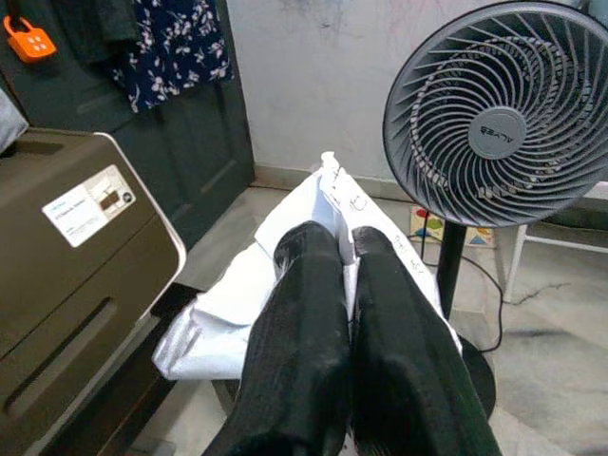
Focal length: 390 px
How far away from the viewer does the crumpled white paper at column 234, row 309 sit?
1. 4.0 inches
2. 8.2 inches
Answer: 1
If I'm looking through this camera, how far away is the point at column 24, row 144?
1. 8.6 inches
2. 17.7 inches
3. 4.2 inches
Answer: 2
Report the depth value at the point at column 388, row 304.
1. 5.2 inches
2. 2.6 inches
Answer: 2
I'm wondering how far the point at column 169, row 282 is from the crumpled white paper at column 234, row 309.
1. 34.0 inches
2. 16.7 inches
3. 4.0 inches
4. 8.2 inches
Answer: 2
Which has the larger distance to the camera, the point at column 462, row 41 or the point at column 169, row 282?
1. the point at column 169, row 282
2. the point at column 462, row 41
Answer: 1
Estimate the camera's range to the point at column 84, row 271.
1. 23.4 inches
2. 15.3 inches
Answer: 2
Depth estimate for the point at column 62, row 265, please.
1. 31.6 inches
2. 14.6 inches
3. 6.8 inches
4. 68.1 inches
Answer: 2
